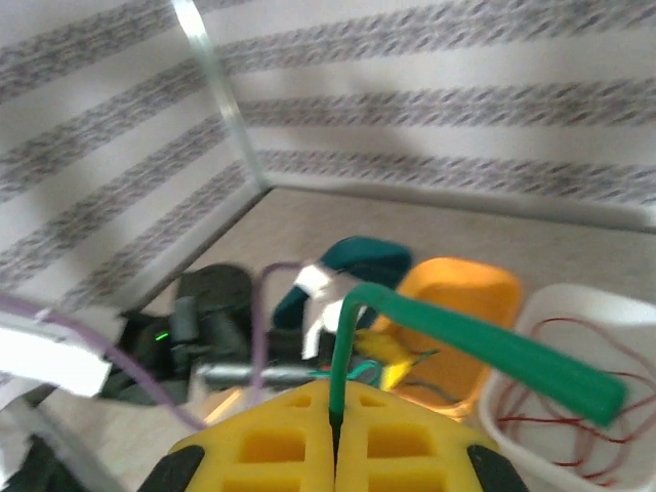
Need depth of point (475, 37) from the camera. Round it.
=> Approx. 62 centimeters.
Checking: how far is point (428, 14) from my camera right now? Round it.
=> Approx. 63 centimeters.
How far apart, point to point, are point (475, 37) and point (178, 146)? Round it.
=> Approx. 66 centimeters.
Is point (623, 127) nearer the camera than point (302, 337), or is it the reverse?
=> Point (302, 337).
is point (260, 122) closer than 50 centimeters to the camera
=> No.
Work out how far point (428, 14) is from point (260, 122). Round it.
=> Approx. 50 centimeters.
